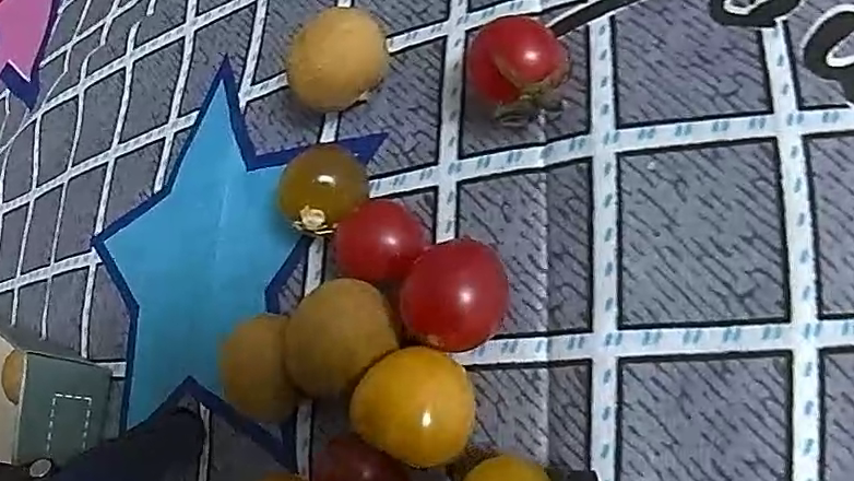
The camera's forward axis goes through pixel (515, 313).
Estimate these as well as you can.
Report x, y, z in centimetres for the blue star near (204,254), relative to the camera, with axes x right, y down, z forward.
(-9.1, -2.2, 19.0)
